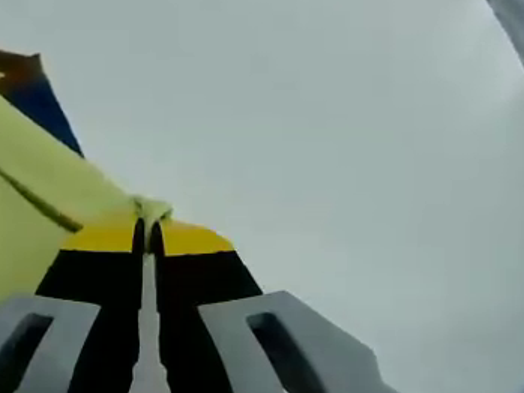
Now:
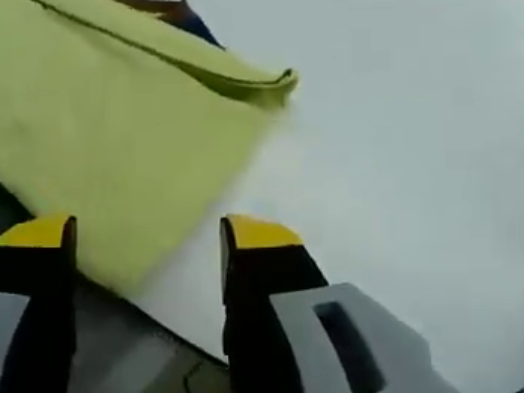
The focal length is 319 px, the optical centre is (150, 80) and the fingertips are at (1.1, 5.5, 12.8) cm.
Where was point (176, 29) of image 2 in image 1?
[3, 100]
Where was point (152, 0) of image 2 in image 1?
[1, 53]
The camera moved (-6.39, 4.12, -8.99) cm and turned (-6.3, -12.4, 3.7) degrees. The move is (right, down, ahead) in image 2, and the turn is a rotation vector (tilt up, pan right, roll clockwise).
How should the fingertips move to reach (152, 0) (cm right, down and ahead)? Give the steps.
Same point in image 1: (1, 53)
Lens distortion: too large to triangulate
Depth ~ 30.3 cm
Right of the camera = (x - centre x) * depth / focal length = (152 - 150) * 30.3 / 319 = 0.2 cm
Down from the camera = (y - centre y) * depth / focal length = (0 - 80) * 30.3 / 319 = -7.6 cm
From the fingertips = (right, down, depth) - fingertips = (0.2, -7.6, 30.3) - (1.1, 5.5, 12.8) = (-0.9, -13.1, 17.5) cm
Would closing now pinch that exact spot? no
